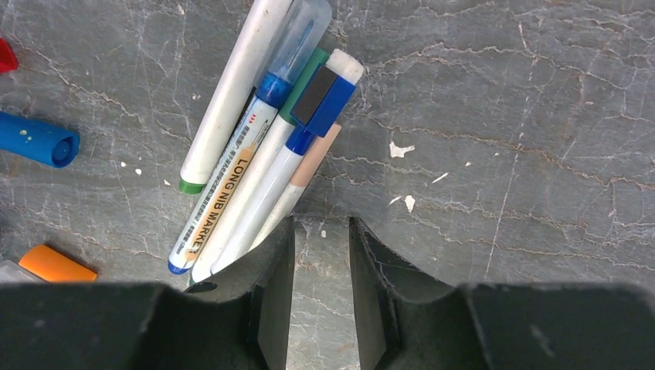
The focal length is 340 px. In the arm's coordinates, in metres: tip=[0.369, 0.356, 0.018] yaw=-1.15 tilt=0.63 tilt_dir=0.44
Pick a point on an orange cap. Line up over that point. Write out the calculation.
Orange cap: pixel (44, 261)
Going straight down, the gripper lands at: (322, 218)
Offset right in the image ≈ -0.133 m
Offset up in the image ≈ -0.021 m
Image right, in the arm's axes = (cos(yaw), sin(yaw)) = (cos(-1.15), sin(-1.15)) = (0.408, -0.913)
Image up, in the arm's axes = (-sin(yaw), cos(yaw)) = (0.913, 0.408)
Move = offset right · image right + offset up · image up = -0.133 · (0.408, -0.913) + (-0.021) · (0.913, 0.408) = (-0.073, 0.113) m
New position = tip + move = (0.369, 0.356) + (-0.073, 0.113) = (0.296, 0.469) m
Distance to move = √((-0.073)² + 0.113²) = 0.135 m
Already lined up (within 0.02 m)? 0.135 ≥ 0.02, so no
